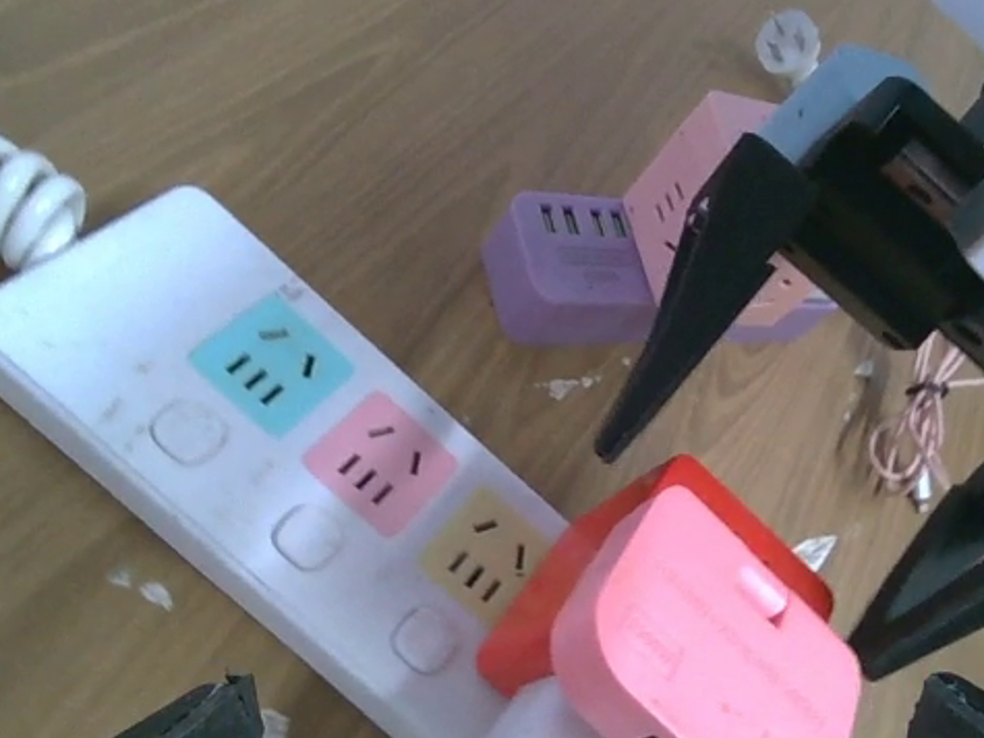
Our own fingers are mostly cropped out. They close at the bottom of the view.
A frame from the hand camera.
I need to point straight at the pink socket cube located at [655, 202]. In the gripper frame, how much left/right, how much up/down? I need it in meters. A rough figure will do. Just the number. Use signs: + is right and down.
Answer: [0.03, -0.02]
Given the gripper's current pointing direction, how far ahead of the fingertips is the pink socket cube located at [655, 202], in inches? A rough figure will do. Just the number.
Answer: 9
